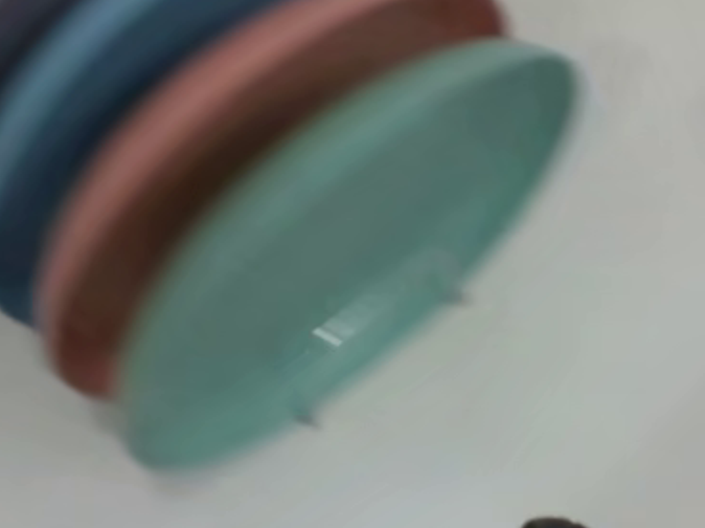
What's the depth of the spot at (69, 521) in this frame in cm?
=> 48.6 cm
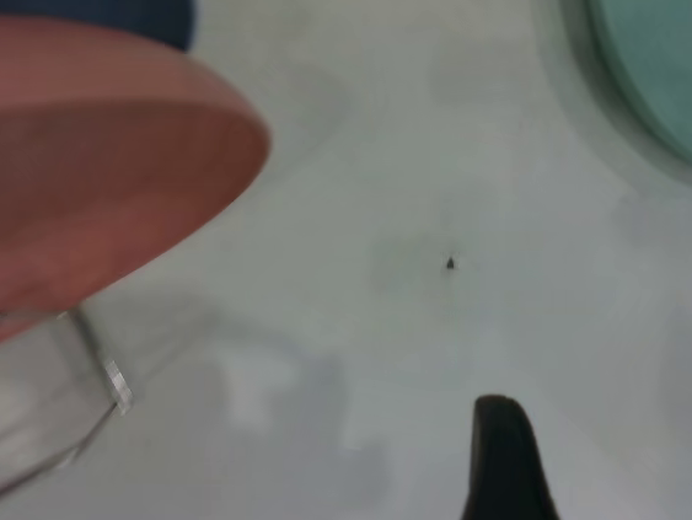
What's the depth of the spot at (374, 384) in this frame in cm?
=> 31.0 cm
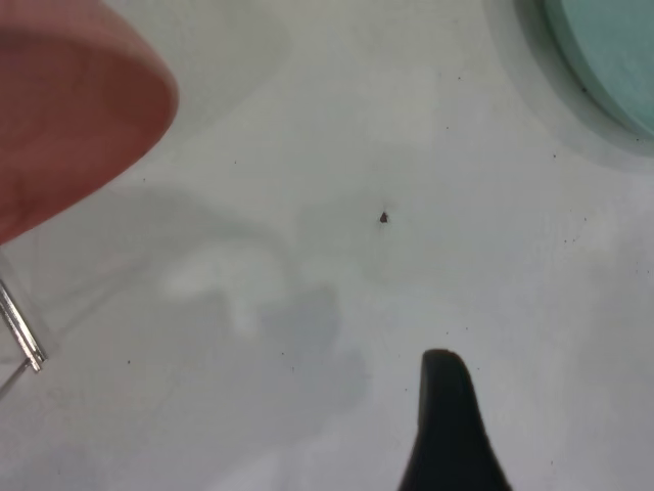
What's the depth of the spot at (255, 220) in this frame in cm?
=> 24.6 cm
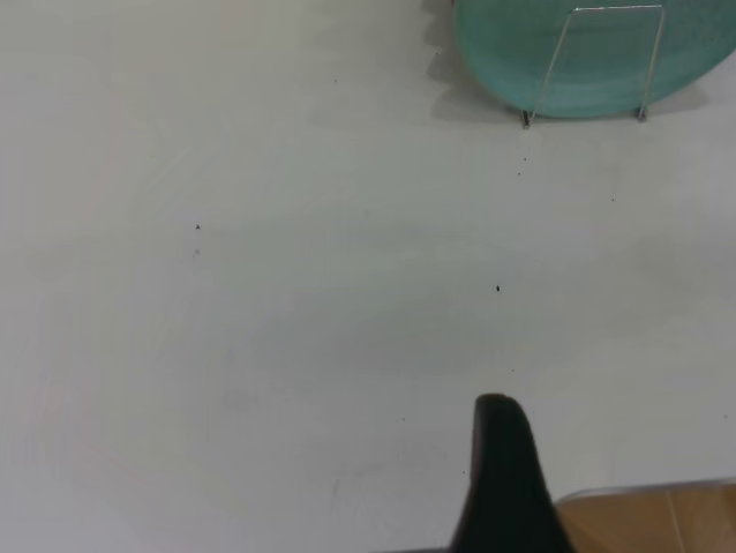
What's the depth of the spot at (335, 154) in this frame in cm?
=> 52.4 cm
